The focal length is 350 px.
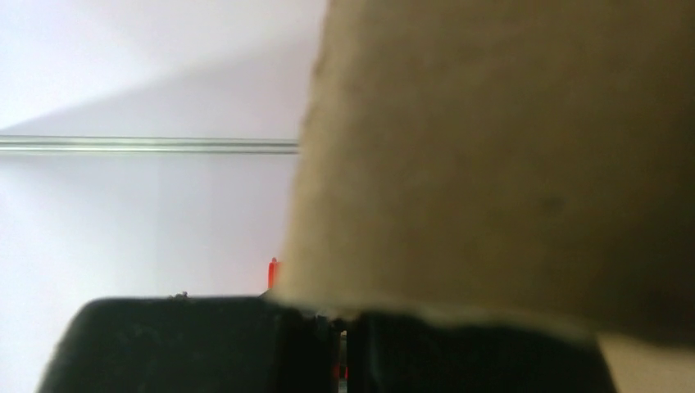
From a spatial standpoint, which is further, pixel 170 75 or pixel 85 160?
pixel 85 160

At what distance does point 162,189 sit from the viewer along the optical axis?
2.721ft

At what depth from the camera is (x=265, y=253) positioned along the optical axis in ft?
2.738

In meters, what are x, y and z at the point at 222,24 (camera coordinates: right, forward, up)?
(-0.158, 0.455, 0.222)

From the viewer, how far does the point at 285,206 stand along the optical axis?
862 mm

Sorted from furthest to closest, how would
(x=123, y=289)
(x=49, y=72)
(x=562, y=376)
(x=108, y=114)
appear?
1. (x=123, y=289)
2. (x=108, y=114)
3. (x=49, y=72)
4. (x=562, y=376)

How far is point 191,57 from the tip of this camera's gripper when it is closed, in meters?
0.486

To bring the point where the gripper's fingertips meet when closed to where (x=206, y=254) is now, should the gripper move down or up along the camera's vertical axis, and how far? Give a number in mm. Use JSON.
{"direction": "down", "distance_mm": 121}

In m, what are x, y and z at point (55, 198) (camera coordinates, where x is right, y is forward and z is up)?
(-0.658, 0.793, -0.009)

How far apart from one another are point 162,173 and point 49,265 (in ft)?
1.013

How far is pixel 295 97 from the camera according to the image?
0.641m

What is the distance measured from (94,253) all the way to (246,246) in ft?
1.097

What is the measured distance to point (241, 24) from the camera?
1.495 feet

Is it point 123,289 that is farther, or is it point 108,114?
point 123,289

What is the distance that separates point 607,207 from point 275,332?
0.045 m

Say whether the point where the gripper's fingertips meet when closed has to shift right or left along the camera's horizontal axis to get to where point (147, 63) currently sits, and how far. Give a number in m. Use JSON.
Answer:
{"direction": "left", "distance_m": 0.295}

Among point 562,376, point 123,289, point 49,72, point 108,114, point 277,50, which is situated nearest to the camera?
point 562,376

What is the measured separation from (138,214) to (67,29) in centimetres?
45.2

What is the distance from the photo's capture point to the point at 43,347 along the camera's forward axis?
0.738 meters

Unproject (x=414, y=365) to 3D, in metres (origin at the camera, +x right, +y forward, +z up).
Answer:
(0.006, 0.030, -0.015)

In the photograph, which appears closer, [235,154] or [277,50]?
[277,50]

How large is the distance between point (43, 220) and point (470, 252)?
101.2cm

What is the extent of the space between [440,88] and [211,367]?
4.6 cm

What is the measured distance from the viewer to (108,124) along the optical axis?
0.733 m

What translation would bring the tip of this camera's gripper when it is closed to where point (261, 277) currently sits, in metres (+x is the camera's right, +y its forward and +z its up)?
(-0.186, 0.674, -0.176)

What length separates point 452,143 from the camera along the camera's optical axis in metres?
0.051

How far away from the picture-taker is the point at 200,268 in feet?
2.655
